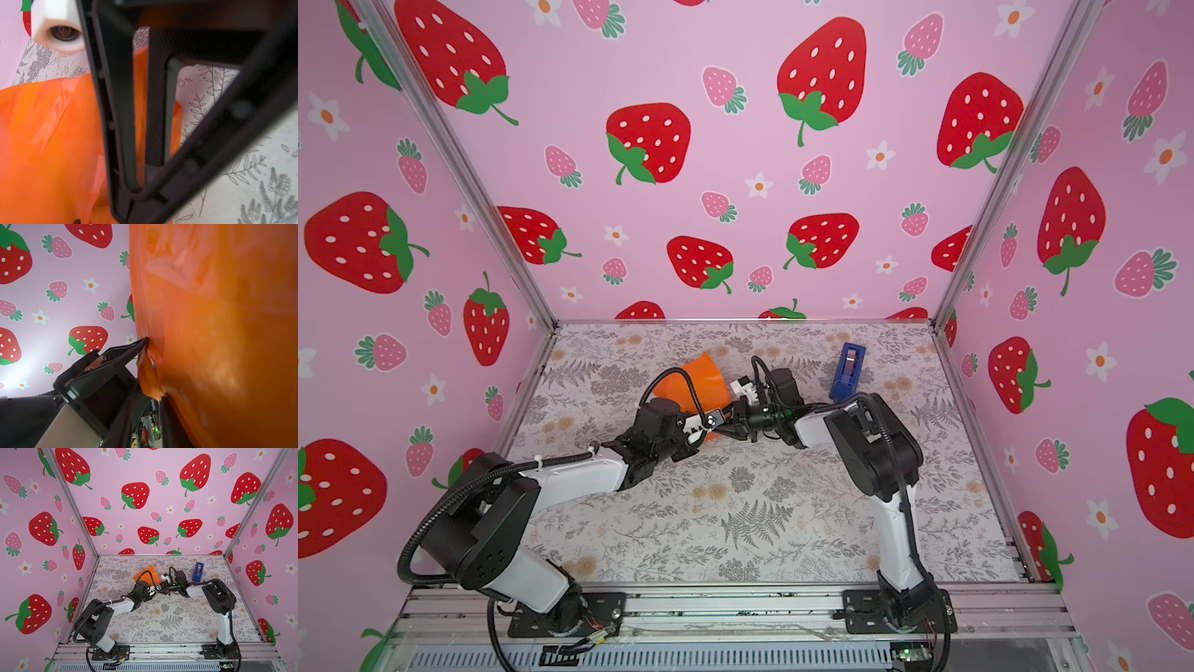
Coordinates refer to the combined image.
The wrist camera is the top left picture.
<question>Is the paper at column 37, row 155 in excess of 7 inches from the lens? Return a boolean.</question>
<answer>false</answer>
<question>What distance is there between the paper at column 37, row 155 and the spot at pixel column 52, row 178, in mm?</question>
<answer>around 24 millimeters</answer>
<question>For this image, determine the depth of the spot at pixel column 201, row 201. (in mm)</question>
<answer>around 133 millimeters</answer>
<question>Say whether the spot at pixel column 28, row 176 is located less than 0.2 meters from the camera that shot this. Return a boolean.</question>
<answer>true</answer>
